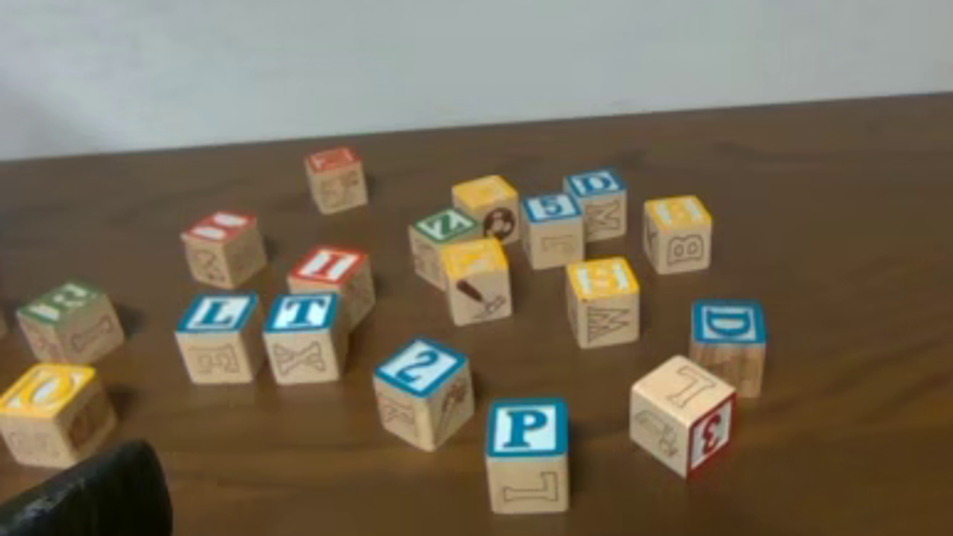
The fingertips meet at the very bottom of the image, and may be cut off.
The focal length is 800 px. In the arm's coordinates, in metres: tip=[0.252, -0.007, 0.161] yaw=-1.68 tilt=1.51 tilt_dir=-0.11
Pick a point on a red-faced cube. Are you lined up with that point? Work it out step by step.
Red-faced cube: at (334, 270)
Spot straight below the gripper: below the image
Gap right in the image ≈ -0.122 m
Gap up in the image ≈ 0.272 m
Image right, in the arm's axes = (cos(yaw), sin(yaw)) = (cos(-1.68), sin(-1.68)) = (-0.109, -0.994)
Image up, in the arm's axes = (-sin(yaw), cos(yaw)) = (0.994, -0.109)
Move = gap right · image right + gap up · image up = -0.122 · (-0.109, -0.994) + 0.272 · (0.994, -0.109) = (0.284, 0.092) m
Target = tip + move = (0.252, -0.007) + (0.284, 0.092) = (0.536, 0.085) m
Distance to move = √(0.284² + 0.092²) = 0.299 m
Lined up (within 0.02 m)? 0.299 ≥ 0.02, so no
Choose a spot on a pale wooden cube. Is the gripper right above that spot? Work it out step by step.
Pale wooden cube: at (680, 401)
Spot straight below the gripper: below the image
Gap right in the image ≈ 0.036 m
Gap up in the image ≈ 0.173 m
Image right, in the arm's axes = (cos(yaw), sin(yaw)) = (cos(-1.68), sin(-1.68)) = (-0.109, -0.994)
Image up, in the arm's axes = (-sin(yaw), cos(yaw)) = (0.994, -0.109)
Move = gap right · image right + gap up · image up = 0.036 · (-0.109, -0.994) + 0.173 · (0.994, -0.109) = (0.168, -0.055) m
Target = tip + move = (0.252, -0.007) + (0.168, -0.055) = (0.420, -0.062) m
Distance to move = √(0.168² + (-0.055)²) = 0.177 m
Lined up (within 0.02 m)? 0.177 ≥ 0.02, so no
